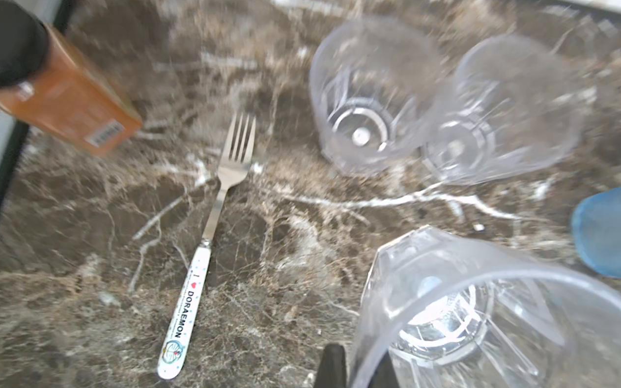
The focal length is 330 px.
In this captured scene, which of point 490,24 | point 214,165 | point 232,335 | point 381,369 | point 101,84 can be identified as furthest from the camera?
point 490,24

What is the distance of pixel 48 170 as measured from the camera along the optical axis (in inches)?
10.82

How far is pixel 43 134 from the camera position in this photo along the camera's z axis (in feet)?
0.914

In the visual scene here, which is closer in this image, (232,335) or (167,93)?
(232,335)

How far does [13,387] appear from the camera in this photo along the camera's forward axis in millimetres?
250

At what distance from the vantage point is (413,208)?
0.877ft

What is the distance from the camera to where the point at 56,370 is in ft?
0.825

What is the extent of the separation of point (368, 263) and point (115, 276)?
18.4 centimetres

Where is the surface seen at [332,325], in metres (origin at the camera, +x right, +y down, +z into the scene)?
(0.019, 0.092, 0.253)

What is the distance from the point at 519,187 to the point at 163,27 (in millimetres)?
335

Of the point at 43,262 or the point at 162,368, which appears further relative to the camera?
the point at 43,262

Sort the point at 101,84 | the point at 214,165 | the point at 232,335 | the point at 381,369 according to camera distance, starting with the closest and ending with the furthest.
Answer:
the point at 381,369 < the point at 101,84 < the point at 232,335 < the point at 214,165

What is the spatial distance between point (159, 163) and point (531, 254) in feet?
1.024

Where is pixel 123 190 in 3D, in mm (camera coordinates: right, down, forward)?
(-139, -3, 272)

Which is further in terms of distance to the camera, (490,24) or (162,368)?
(490,24)

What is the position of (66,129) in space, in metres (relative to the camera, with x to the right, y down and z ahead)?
(-0.150, -0.039, 0.228)

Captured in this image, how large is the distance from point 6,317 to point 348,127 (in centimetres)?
27.0

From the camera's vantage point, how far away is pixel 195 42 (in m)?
0.293

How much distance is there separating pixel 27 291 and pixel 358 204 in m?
0.239

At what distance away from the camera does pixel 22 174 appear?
274 millimetres

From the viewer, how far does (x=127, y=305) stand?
25.8 cm

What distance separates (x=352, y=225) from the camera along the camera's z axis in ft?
0.871

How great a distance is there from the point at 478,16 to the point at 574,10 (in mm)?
114
